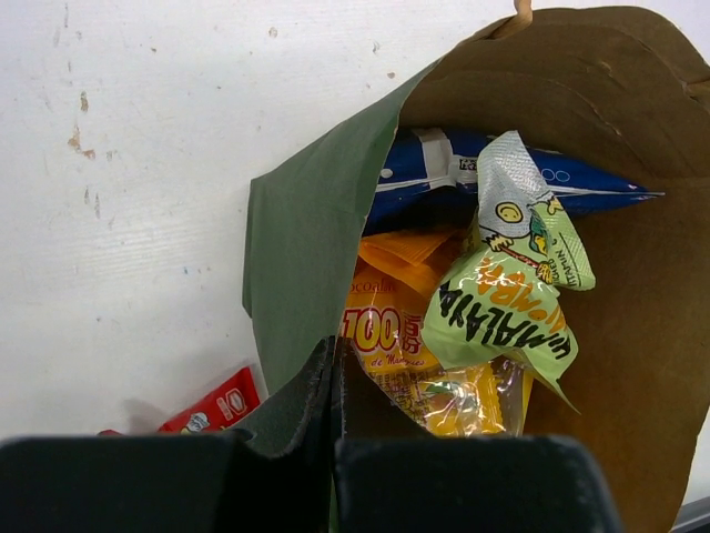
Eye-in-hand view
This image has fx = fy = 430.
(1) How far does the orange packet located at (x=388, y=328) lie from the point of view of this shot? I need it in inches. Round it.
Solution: Approx. 7in
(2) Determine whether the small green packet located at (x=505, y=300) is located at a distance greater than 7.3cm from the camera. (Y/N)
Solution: Y
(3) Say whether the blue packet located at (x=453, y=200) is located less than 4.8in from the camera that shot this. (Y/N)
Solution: N
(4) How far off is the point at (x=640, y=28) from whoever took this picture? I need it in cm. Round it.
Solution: Approx. 13cm
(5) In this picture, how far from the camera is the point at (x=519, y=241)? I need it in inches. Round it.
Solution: Approx. 6in
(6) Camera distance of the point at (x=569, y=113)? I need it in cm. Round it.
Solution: Approx. 17cm
